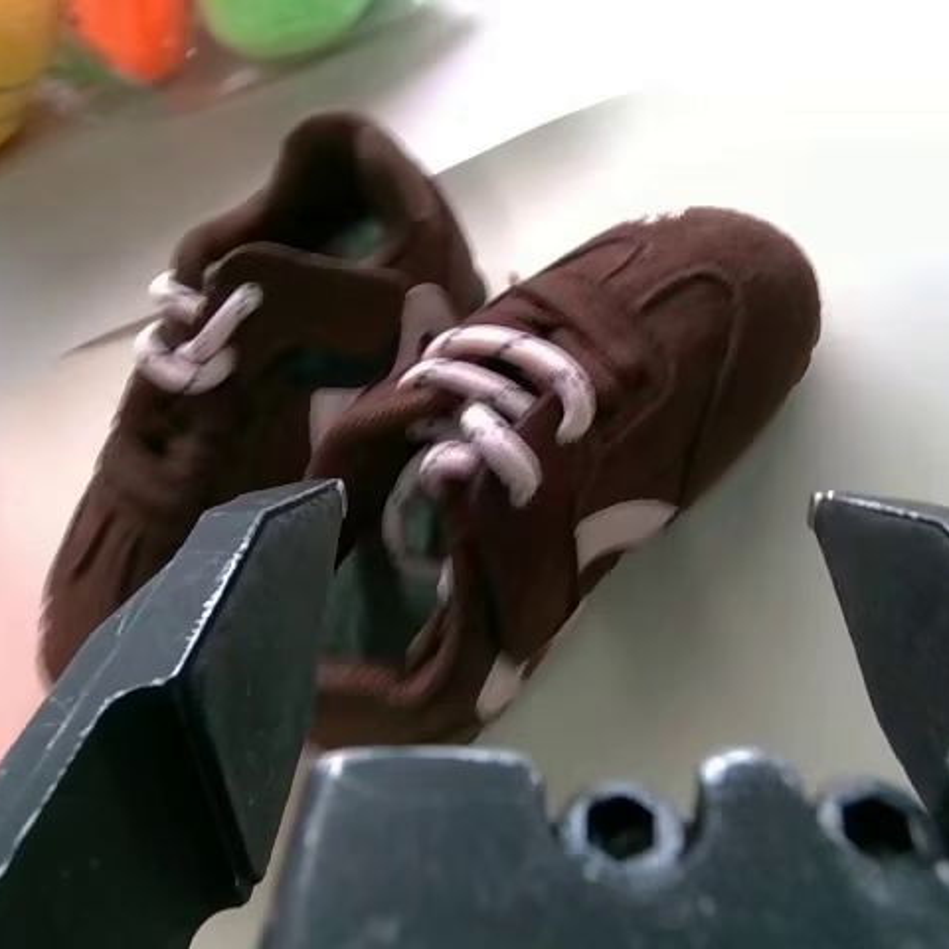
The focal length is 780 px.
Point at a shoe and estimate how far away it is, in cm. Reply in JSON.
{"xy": [556, 426], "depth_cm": 14.1}
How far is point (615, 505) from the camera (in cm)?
16.5
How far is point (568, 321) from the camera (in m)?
0.154
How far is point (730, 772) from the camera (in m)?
0.064
